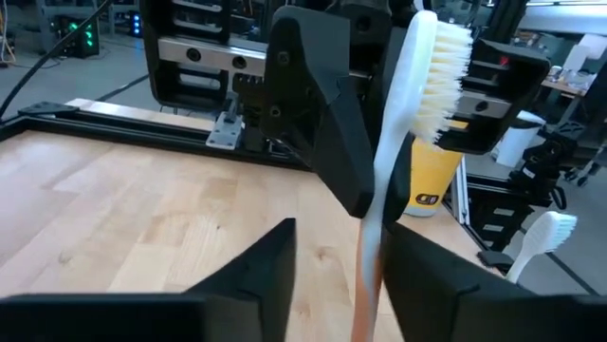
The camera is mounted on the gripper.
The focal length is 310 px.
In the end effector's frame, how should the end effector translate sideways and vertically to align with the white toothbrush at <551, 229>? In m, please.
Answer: 0.130 right, 0.033 down
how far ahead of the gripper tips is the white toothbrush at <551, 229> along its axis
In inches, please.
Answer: 2.2
